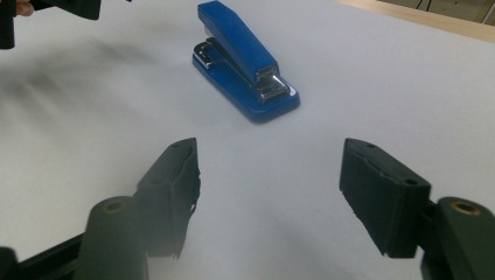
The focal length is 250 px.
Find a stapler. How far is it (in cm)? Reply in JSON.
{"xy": [245, 62], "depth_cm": 20.9}
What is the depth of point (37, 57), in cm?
31.5
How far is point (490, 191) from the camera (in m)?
0.16
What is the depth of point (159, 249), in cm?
7.0
